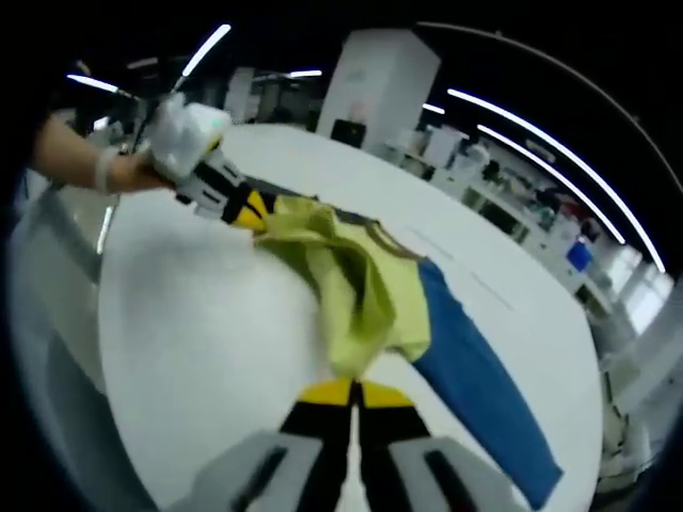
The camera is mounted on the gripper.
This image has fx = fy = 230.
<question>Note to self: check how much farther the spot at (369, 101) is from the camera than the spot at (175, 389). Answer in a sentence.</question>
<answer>From the viewpoint, the spot at (369, 101) is farther than the spot at (175, 389) by approximately 196.3 cm.</answer>
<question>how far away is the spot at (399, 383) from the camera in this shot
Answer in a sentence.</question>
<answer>The spot at (399, 383) appears at a camera distance of 20.3 cm.</answer>
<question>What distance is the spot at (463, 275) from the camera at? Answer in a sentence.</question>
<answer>The distance from the camera to the spot at (463, 275) is 40.5 cm.</answer>
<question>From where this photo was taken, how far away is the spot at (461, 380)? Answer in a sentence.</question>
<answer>The camera is separated from the spot at (461, 380) by 21.7 cm.</answer>
